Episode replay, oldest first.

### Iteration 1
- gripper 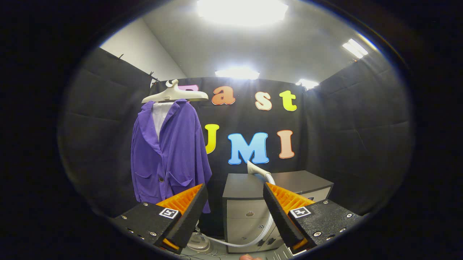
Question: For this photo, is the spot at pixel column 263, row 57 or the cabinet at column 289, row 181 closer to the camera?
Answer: cabinet at column 289, row 181

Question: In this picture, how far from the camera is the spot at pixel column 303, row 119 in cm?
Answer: 106.8

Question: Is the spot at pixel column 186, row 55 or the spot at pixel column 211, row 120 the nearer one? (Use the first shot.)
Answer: spot at pixel column 211, row 120


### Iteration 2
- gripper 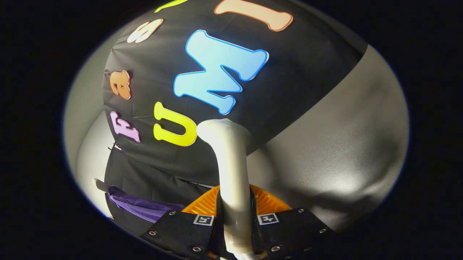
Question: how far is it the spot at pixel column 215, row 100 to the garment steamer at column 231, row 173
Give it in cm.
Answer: 46.2

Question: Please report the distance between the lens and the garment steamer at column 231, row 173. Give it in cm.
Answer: 11.1

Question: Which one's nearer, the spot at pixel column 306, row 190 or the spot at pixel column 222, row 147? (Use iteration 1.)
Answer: spot at pixel column 306, row 190


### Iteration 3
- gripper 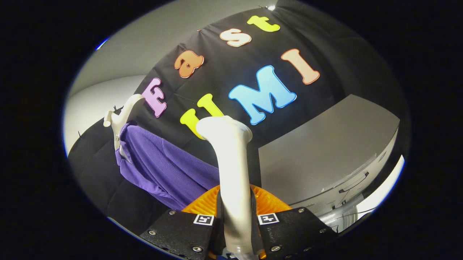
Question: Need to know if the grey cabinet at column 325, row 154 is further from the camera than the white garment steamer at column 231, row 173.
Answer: Yes.

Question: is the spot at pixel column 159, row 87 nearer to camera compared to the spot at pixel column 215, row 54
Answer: No.

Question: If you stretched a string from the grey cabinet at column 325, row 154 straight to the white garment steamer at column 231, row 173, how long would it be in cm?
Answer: 32.5


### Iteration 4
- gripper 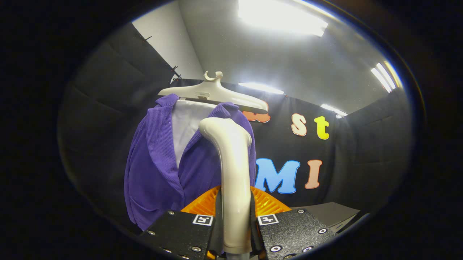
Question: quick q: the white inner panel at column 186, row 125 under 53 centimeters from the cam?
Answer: Yes.

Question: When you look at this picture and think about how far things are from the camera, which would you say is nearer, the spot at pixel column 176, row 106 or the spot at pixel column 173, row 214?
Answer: spot at pixel column 173, row 214

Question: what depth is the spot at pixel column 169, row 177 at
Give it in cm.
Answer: 21.6

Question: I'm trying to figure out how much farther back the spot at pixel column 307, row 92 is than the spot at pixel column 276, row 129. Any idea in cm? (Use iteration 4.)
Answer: 154.7

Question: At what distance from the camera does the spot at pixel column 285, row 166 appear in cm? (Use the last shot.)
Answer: 82.8

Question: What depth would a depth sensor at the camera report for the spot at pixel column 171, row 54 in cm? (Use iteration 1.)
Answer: 204.4

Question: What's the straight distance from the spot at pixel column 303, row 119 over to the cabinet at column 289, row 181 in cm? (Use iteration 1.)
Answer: 81.5

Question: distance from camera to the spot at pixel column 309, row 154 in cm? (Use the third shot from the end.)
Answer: 16.4

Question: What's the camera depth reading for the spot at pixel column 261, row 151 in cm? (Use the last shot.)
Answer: 86.6

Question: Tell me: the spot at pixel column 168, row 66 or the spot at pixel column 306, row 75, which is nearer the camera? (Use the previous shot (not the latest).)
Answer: spot at pixel column 306, row 75

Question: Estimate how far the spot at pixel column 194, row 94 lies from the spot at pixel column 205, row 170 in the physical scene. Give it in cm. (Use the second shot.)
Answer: 68.1

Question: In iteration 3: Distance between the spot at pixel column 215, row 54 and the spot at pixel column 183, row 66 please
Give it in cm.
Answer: 26.1

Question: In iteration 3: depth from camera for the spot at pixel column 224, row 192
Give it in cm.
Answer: 10.5

